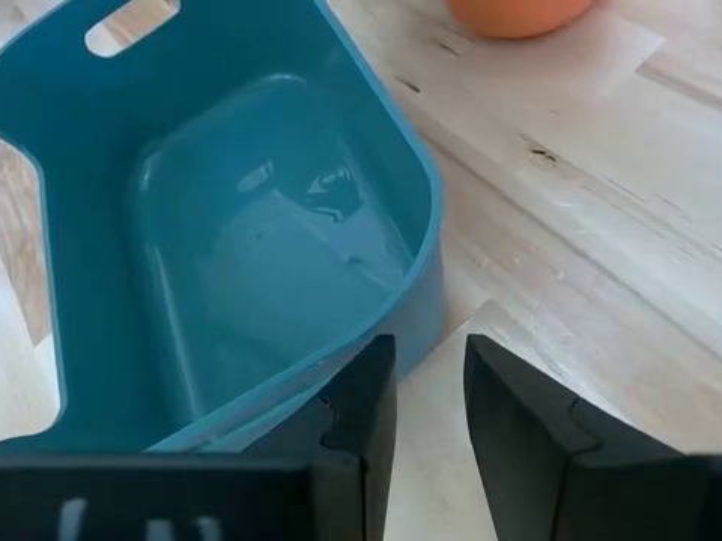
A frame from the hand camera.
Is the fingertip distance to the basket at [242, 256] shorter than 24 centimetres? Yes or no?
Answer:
yes
